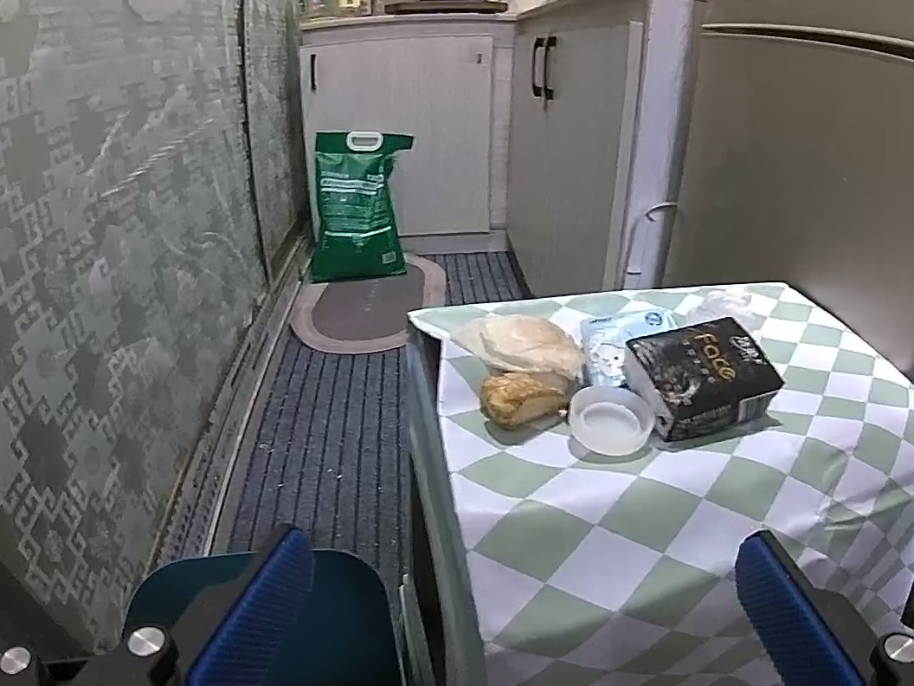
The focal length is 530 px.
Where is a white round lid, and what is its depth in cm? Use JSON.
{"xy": [612, 419], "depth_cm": 25.9}
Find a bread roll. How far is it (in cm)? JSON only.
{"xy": [521, 402], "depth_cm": 24.8}
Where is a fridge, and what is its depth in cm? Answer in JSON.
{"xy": [828, 112], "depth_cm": 33.2}
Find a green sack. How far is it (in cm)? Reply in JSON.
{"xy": [357, 207], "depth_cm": 133.7}
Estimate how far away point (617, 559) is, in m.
0.200
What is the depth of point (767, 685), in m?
0.246
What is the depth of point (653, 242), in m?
0.700
